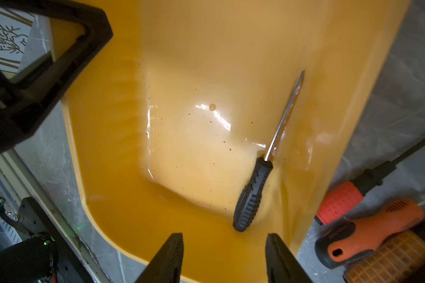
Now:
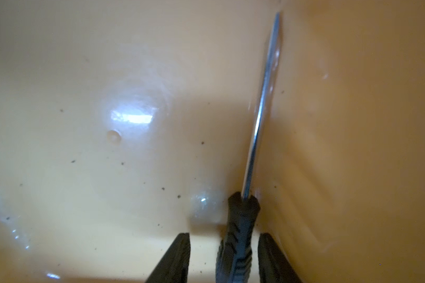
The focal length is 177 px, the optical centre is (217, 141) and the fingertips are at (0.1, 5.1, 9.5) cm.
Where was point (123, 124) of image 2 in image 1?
[218, 102]
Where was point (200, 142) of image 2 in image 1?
[250, 122]
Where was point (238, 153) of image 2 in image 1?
[269, 135]
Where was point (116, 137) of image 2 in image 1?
[213, 107]
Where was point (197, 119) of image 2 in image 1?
[251, 110]
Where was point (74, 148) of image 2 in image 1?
[192, 108]
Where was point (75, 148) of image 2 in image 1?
[192, 108]
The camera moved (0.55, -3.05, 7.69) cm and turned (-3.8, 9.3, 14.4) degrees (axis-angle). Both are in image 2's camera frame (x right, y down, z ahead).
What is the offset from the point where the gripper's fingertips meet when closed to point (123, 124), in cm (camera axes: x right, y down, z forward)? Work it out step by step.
In image 1: (218, 102)
Lens distortion: small
With the camera's turn undone = (218, 102) rotated by (3.8, -9.3, -14.4) degrees = (177, 94)
Shift in x = 177 − 123 = 54 px
Pixels from centre = 177 − 217 = -40 px
Depth = (focal length × move right − pixels from centre × move ahead) ÷ shift = (177 × 0.55 − (-40) × 7.69) ÷ 54 = (97.35 − (-307.6)) ÷ 54 = 404.95 ÷ 54 = 7.5 cm
Right of the camera = (x − centre x) × depth ÷ focal length = (123 − 217) × 7.5 ÷ 177 = -4.0 cm
Down from the camera = (y − centre y) × depth ÷ focal length = (124 − 141) × 7.5 ÷ 177 = -0.7 cm
Offset = (right, down, depth) − fingertips = (-4.0, -0.7, 7.5) − (0.1, 5.1, 9.5) = (-4.1, -5.8, -2.0) cm
Between the fingers? no
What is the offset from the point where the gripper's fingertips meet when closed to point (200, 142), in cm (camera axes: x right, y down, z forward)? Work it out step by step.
In image 1: (250, 122)
Lens distortion: small
With the camera's turn undone = (250, 122) rotated by (3.8, -9.3, -14.4) degrees = (214, 106)
Shift in y = 106 − 142 = -36 px
Pixels from centre = 106 − 141 = -35 px
Depth = (focal length × move down − pixels from centre × move ahead) ÷ shift = (177 × (-3.05) − (-35) × 7.69) ÷ (-36) = (-539.85 − (-269.15)) ÷ (-36) = -270.7 ÷ (-36) = 7.5 cm
Right of the camera = (x − centre x) × depth ÷ focal length = (200 − 217) × 7.5 ÷ 177 = -0.7 cm
Down from the camera = (y − centre y) × depth ÷ focal length = (142 − 141) × 7.5 ÷ 177 = 0.0 cm
Offset = (right, down, depth) − fingertips = (-0.7, 0.0, 7.5) − (0.1, 5.1, 9.5) = (-0.8, -5.1, -2.0) cm
Between the fingers? no
